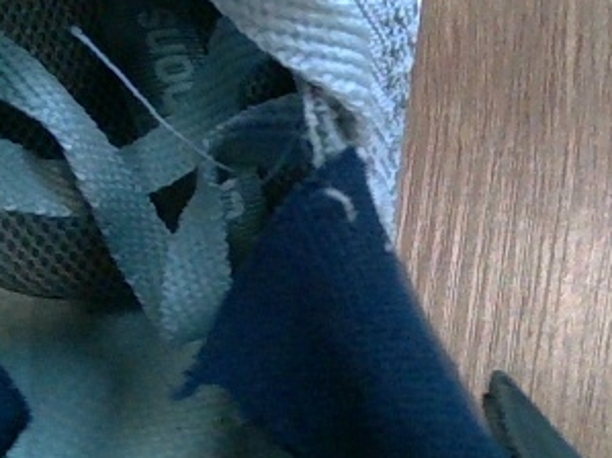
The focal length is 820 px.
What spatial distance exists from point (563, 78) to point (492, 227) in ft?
0.115

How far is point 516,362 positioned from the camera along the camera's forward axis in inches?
6.63

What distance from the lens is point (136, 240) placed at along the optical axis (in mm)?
126

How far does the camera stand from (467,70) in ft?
0.541

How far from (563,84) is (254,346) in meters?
0.120

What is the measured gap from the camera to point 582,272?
16.9 cm

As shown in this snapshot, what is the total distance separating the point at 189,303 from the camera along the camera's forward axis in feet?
0.380

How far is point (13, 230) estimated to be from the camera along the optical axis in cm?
12.4

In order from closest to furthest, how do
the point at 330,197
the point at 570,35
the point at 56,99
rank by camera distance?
the point at 330,197, the point at 56,99, the point at 570,35

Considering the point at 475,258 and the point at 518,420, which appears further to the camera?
the point at 475,258

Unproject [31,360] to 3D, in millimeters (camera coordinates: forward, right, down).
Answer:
(129, -42, 20)

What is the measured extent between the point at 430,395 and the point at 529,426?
0.079 feet

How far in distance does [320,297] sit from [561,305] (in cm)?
11.7

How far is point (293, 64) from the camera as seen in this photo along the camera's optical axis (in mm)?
81

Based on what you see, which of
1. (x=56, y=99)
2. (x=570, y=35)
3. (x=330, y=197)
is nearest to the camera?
(x=330, y=197)

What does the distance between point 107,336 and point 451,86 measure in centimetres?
8.3

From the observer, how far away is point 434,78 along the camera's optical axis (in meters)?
0.164

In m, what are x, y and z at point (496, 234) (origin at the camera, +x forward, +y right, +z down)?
(0.167, 0.040, 0.001)

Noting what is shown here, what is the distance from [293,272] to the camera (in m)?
0.066

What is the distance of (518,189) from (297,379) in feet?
0.366

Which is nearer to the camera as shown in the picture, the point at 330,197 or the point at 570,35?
the point at 330,197

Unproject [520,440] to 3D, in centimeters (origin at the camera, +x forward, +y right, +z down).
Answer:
(7.8, 2.1, 2.1)

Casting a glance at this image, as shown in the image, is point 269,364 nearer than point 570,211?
Yes
